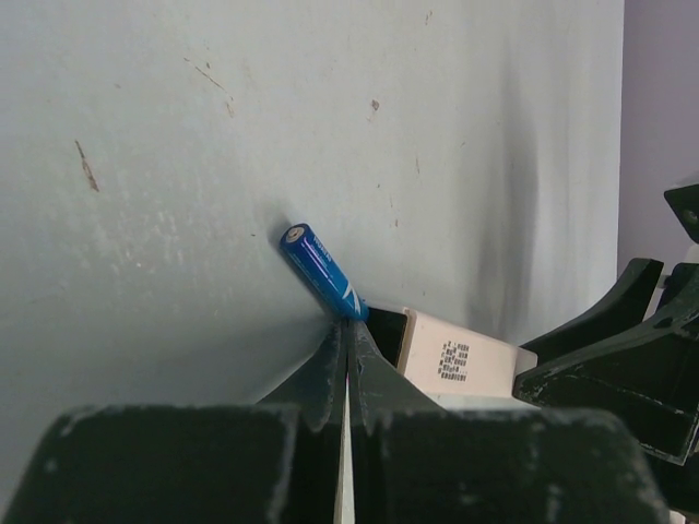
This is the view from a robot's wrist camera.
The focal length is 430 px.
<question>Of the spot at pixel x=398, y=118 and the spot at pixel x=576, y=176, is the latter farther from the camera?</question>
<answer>Yes.</answer>
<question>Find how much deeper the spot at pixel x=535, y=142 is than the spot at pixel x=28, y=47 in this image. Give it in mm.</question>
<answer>Approx. 230 mm.</answer>
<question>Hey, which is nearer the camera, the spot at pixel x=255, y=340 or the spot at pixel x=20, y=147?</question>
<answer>The spot at pixel x=20, y=147.</answer>
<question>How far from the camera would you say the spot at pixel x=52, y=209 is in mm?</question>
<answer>Approx. 89 mm.</answer>
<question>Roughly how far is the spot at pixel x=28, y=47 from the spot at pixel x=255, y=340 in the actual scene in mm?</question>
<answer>Approx. 89 mm.</answer>
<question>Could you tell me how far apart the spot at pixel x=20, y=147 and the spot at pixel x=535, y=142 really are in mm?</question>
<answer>Approx. 313 mm.</answer>
